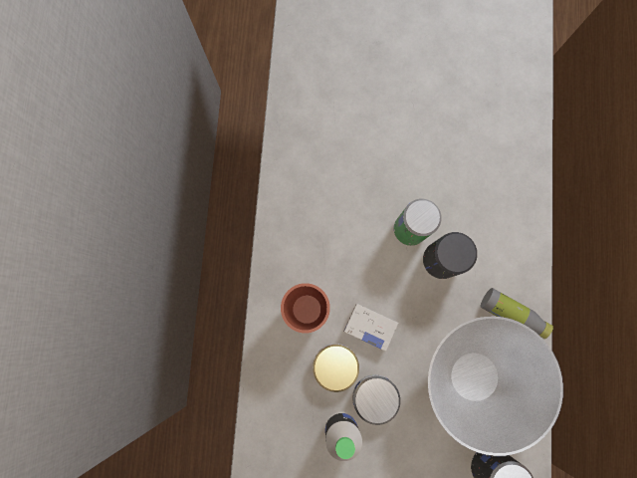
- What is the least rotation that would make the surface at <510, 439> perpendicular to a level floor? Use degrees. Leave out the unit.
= 26
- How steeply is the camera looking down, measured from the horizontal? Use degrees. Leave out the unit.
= 81
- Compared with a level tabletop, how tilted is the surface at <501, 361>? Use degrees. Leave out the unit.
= 56
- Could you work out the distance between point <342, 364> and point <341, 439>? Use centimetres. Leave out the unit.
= 15.4
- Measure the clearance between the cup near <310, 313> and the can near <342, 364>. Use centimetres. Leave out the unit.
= 4.1
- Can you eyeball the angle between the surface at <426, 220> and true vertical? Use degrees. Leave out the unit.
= 90
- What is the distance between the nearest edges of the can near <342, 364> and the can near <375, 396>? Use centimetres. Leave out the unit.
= 0.8
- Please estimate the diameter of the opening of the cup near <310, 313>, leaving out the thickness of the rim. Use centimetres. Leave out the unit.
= 7.4
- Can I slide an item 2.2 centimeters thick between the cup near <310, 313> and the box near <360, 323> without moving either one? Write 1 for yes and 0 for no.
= 1
